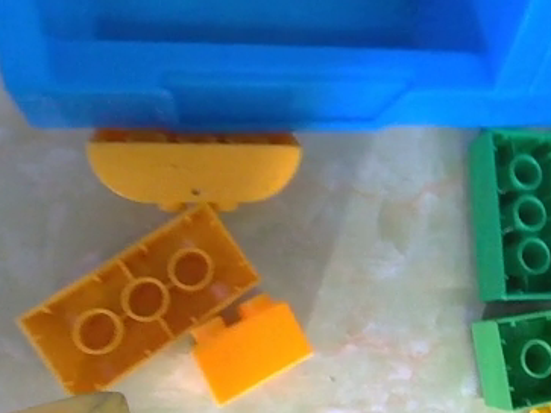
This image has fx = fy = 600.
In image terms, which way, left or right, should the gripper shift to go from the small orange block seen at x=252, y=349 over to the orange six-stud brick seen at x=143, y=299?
left

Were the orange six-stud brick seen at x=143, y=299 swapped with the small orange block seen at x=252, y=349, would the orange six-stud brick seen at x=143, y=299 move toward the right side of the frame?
yes

